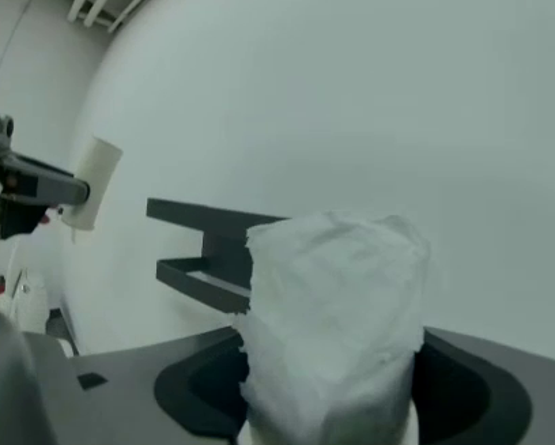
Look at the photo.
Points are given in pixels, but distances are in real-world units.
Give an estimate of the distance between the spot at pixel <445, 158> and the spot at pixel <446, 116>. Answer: approximately 4.5 cm
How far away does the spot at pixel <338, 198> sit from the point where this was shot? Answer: approximately 19.4 cm
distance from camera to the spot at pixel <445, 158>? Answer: approximately 13.9 cm
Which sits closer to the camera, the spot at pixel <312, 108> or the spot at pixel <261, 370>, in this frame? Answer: the spot at pixel <261, 370>
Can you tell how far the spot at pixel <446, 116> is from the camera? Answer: approximately 13.7 cm
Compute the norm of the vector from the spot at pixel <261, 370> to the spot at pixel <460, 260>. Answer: approximately 17.6 cm
